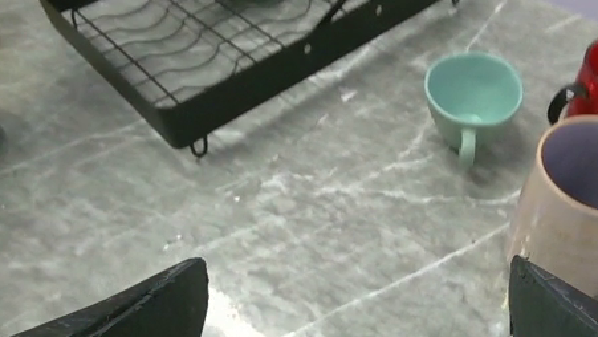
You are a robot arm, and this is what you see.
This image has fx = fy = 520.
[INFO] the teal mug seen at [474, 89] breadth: 89 millimeters
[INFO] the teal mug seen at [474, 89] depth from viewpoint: 495 millimeters
